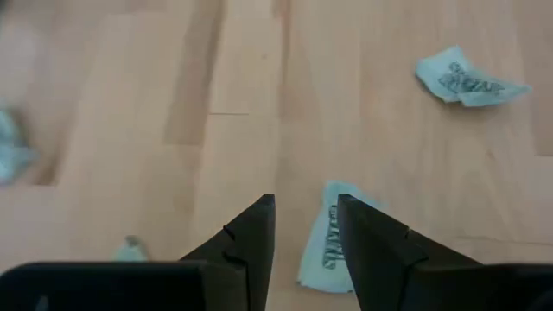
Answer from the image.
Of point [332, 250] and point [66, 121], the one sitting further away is point [66, 121].
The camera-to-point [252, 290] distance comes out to 66 mm.
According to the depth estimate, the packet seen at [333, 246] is 146 mm from the camera.
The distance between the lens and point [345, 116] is 166 mm.
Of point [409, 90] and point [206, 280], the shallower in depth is point [206, 280].
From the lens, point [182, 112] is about 179 mm away.
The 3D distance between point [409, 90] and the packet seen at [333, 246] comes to 101 mm.
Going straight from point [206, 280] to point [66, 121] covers 208 mm.
